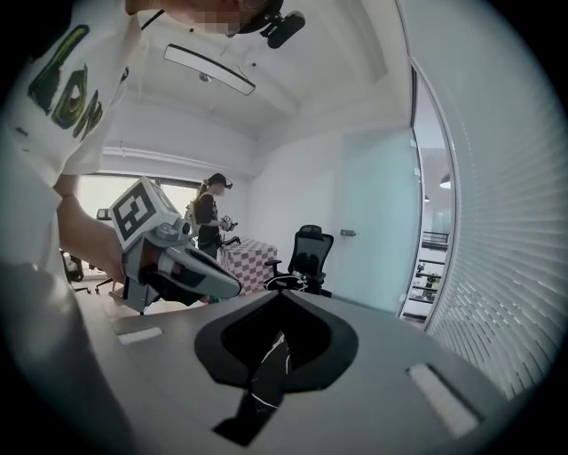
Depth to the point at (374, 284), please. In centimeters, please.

Roughly 134.3 centimeters.

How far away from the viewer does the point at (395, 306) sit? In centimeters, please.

Roughly 116.0 centimeters from the viewpoint.

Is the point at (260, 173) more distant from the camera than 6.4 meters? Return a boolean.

false

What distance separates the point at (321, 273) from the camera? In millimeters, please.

About 1250 millimeters.

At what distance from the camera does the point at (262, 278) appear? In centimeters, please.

Depth: 158.1 centimeters.

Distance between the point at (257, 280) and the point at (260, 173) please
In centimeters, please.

They're about 215.0 centimeters apart.

